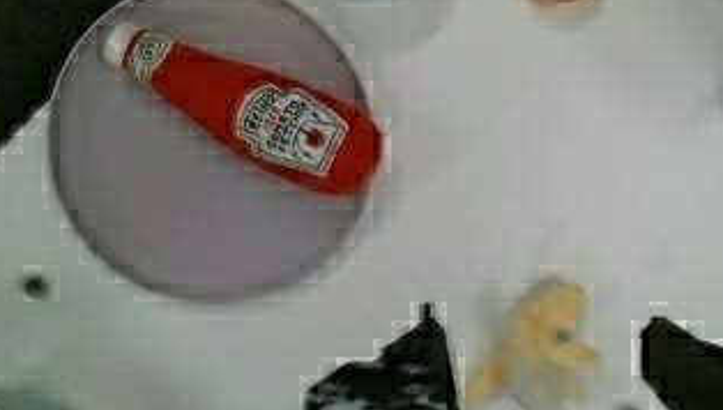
- More than 20 cm between the camera and the surface at (367, 157)?
- Yes.
- What's the distance to the surface at (268, 381) from the camera position? Answer in a sentence.
- Along the camera's viewing axis, the surface at (268, 381) is 57.3 cm out.
- How far away from the viewer does the surface at (263, 192) sit? Answer in a sentence.
- In camera coordinates, the surface at (263, 192) has a depth of 58.0 cm.
- The surface at (35, 194) is how far from the camera? Answer in a sentence.
- From the viewpoint of this photo, the surface at (35, 194) is 59.4 cm away.
